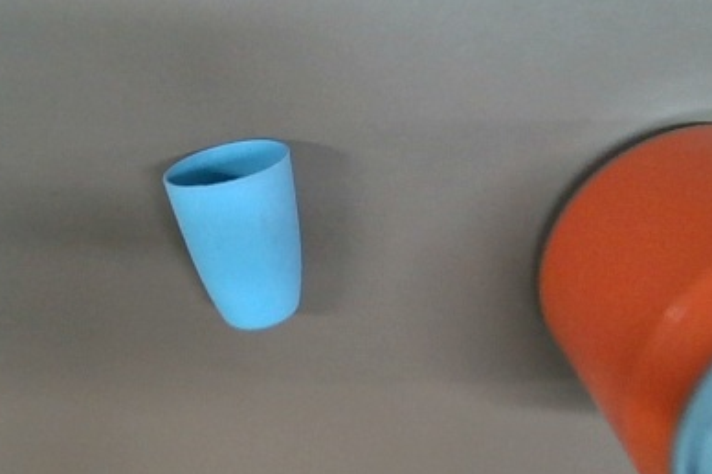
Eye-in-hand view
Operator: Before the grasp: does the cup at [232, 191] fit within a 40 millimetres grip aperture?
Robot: no
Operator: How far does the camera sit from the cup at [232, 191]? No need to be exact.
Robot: Along the camera's viewing axis, the cup at [232, 191] is 403 millimetres out.
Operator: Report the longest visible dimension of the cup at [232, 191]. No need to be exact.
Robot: In the real world, the longest dimension of the cup at [232, 191] is about 120 millimetres.
